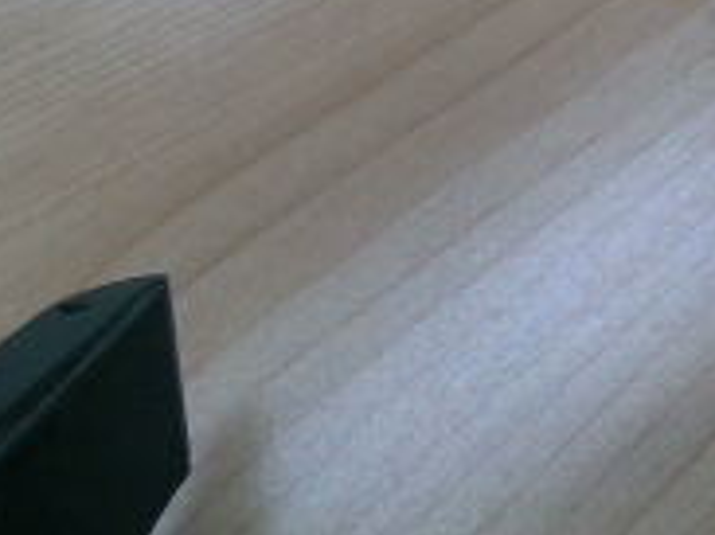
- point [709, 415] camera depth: 10.9 centimeters
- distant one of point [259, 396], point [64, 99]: point [64, 99]
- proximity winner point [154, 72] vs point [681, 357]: point [681, 357]
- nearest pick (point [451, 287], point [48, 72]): point [451, 287]
